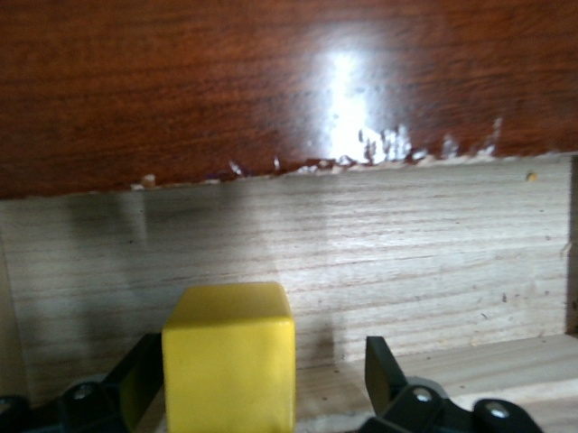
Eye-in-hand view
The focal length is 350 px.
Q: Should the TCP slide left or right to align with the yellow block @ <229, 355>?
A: left
